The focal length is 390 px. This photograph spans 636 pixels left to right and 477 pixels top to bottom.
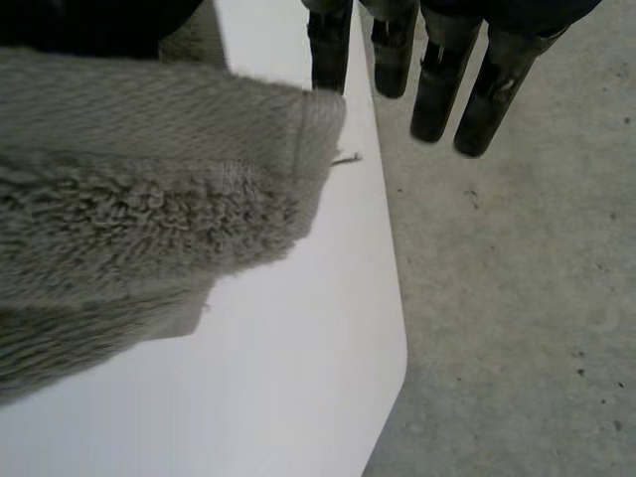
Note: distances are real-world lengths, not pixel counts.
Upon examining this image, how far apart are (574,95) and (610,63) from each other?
40 millimetres

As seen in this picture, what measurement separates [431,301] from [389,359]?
10.3 centimetres

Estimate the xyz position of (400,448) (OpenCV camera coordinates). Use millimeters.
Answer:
(134, 331, 603)

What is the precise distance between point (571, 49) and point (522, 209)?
0.569ft

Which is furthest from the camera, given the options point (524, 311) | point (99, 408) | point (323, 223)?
point (524, 311)

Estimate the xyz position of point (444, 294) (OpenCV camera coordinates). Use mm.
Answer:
(174, 79, 521)

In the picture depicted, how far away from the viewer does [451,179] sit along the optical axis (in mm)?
485

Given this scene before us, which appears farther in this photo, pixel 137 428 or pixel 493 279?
pixel 493 279

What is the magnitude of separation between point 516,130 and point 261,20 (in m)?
0.31

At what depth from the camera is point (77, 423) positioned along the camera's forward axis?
143mm

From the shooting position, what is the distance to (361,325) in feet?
1.35

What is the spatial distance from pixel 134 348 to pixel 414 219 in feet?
1.36

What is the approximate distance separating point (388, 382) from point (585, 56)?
1.369 ft

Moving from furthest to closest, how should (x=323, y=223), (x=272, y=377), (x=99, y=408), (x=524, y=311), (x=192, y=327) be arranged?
(x=524, y=311) > (x=323, y=223) > (x=272, y=377) > (x=192, y=327) > (x=99, y=408)

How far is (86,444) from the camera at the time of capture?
0.14m

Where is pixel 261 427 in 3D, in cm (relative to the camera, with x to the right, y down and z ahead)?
(-3.3, 12.0, 24.3)

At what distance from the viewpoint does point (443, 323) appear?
0.53 meters

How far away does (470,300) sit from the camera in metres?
0.51

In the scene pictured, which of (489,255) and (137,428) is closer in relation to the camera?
(137,428)

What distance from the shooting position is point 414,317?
0.55 meters

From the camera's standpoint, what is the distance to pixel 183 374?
18.9cm

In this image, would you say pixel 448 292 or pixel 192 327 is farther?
pixel 448 292

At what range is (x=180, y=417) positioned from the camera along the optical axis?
18.6cm
